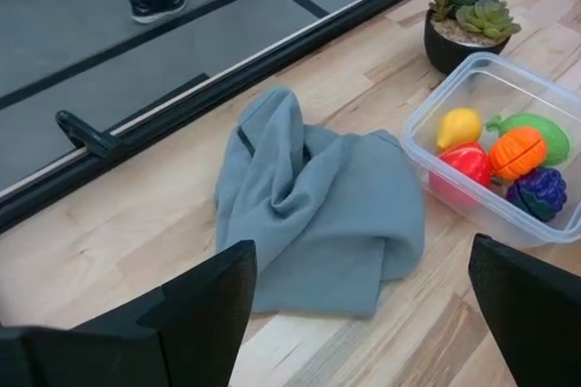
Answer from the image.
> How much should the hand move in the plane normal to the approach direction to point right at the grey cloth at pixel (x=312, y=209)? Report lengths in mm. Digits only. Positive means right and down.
-22, 56
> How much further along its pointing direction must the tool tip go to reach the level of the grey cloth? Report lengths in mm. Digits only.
165
